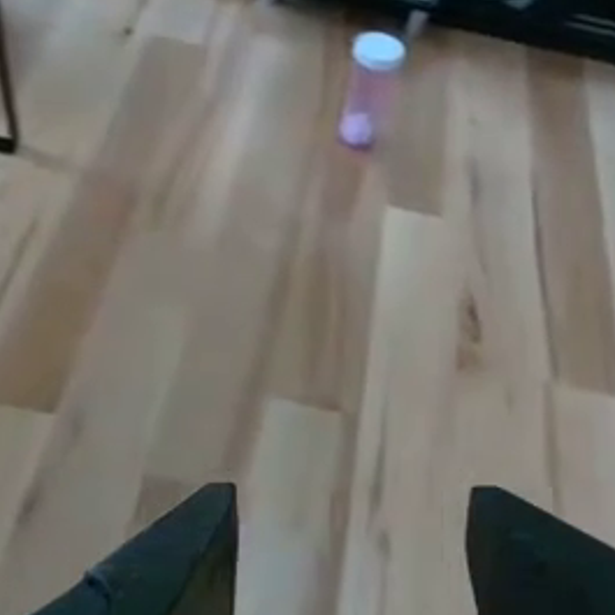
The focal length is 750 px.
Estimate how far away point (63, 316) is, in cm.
35.2
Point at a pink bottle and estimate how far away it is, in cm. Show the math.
Location: (377, 47)
Opposite edges: (362, 148), (382, 34)
Apparent size = √((382 − 362)² + (148 − 34)²) = 116 px
Physical size ≈ 6.4 cm
Distance from the camera = focal length × physical size / apparent size = 750 × 6.4 / 116 = 41.4 cm
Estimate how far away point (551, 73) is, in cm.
52.4
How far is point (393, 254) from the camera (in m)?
0.405
